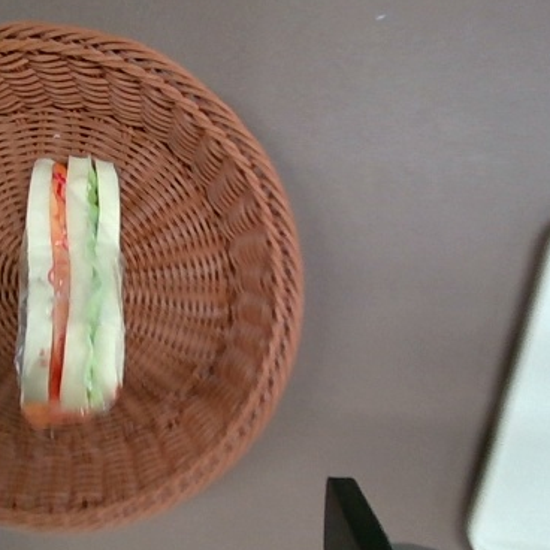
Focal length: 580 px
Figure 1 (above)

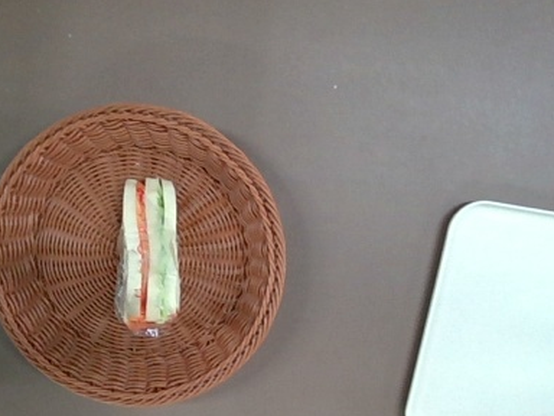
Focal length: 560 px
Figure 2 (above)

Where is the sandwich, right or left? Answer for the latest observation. left
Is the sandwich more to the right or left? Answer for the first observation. left
